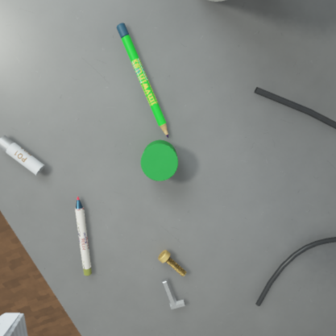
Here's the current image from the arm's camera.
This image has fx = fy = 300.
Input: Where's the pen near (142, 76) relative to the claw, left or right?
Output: Left.
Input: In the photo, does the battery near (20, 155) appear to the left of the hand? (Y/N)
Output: Y.
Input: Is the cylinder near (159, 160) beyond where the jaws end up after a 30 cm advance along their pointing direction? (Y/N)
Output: N.
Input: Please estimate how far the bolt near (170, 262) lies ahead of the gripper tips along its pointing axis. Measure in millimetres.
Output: 243 mm.
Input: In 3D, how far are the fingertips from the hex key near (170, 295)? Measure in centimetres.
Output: 29.4 cm.
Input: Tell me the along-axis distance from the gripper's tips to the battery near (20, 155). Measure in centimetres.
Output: 24.6 cm.
